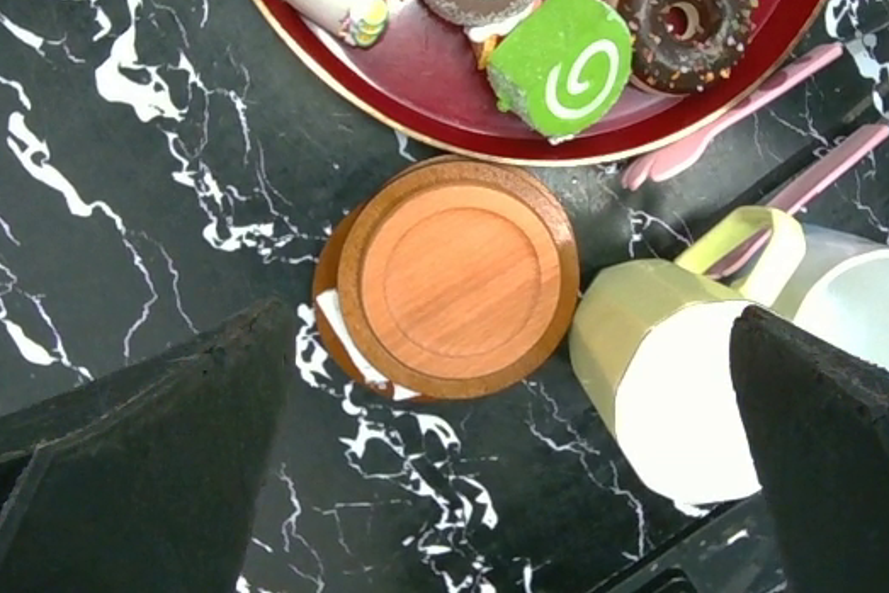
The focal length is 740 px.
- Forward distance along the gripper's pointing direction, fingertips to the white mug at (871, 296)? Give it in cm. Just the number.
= 10.9
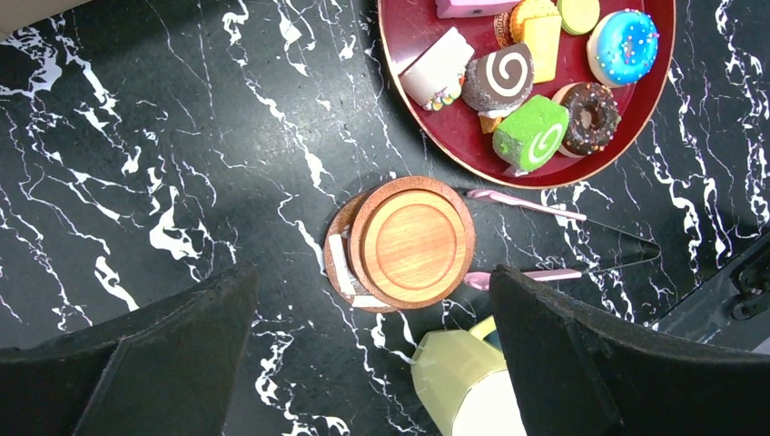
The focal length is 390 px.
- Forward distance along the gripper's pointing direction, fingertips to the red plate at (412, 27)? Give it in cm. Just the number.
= 25.6
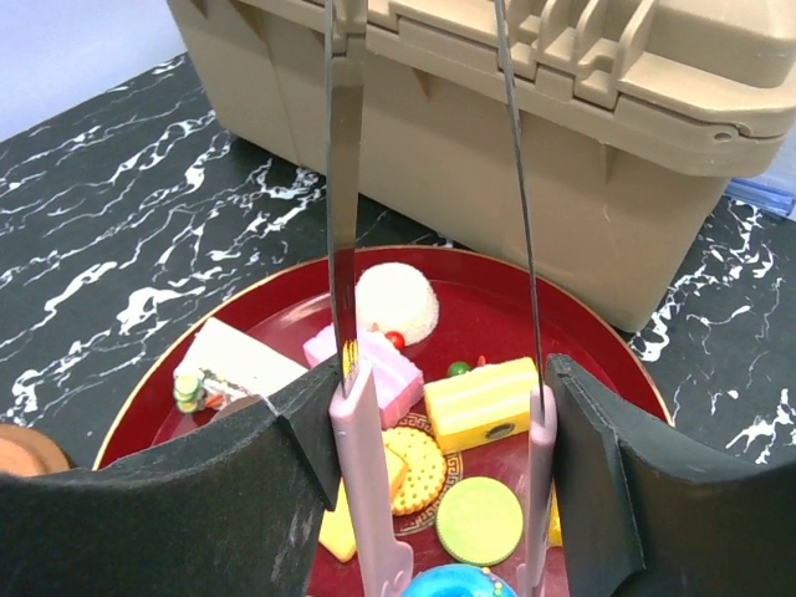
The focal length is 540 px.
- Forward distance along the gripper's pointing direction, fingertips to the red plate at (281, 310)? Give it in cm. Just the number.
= 14.6
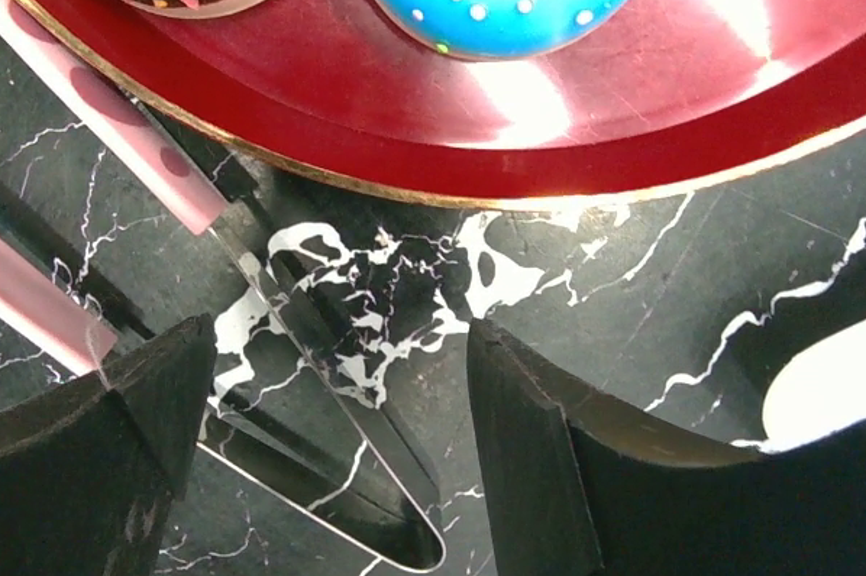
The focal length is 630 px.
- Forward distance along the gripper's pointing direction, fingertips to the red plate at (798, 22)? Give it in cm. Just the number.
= 5.4
